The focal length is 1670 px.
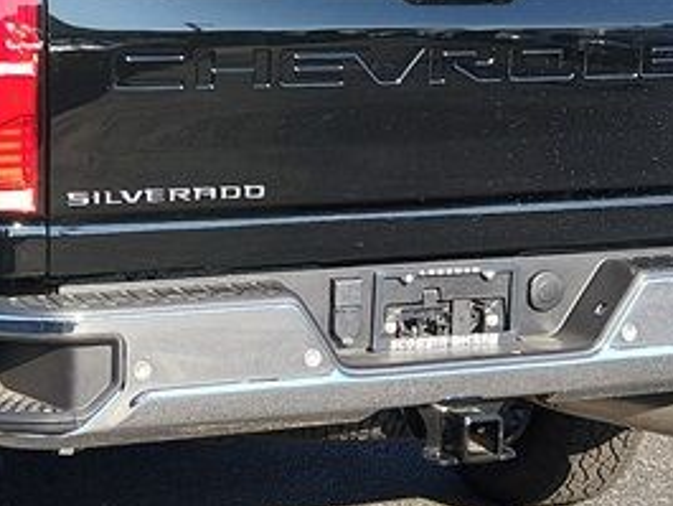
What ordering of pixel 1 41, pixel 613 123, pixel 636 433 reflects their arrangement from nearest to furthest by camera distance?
pixel 1 41, pixel 613 123, pixel 636 433

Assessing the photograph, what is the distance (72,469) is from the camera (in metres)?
4.85

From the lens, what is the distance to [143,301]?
10.4 ft

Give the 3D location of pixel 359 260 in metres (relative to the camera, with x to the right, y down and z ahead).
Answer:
(0.05, 0.01, 3.41)

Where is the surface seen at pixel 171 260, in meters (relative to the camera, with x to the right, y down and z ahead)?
(-0.32, 0.01, 3.23)

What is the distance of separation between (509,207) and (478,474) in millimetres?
1445

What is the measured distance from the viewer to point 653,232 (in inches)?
147

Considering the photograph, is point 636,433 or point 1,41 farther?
point 636,433

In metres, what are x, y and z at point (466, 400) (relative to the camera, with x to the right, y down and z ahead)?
(0.27, 0.30, 3.51)

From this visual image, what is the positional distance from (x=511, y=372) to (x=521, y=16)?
29.2 inches

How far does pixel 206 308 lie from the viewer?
125 inches

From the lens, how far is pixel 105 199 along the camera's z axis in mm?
3161

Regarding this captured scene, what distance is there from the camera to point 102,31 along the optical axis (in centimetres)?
310

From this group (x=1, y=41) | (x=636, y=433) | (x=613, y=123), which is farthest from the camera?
(x=636, y=433)

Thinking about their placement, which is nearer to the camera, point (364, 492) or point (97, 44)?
point (97, 44)

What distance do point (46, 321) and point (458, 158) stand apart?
3.13 feet

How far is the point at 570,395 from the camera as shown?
142 inches

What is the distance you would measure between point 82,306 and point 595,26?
1.28m

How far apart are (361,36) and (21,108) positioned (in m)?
0.71

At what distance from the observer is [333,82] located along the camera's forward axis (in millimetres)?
3318

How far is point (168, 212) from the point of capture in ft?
10.6

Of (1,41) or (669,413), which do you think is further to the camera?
(669,413)

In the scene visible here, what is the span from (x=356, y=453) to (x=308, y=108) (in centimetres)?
199
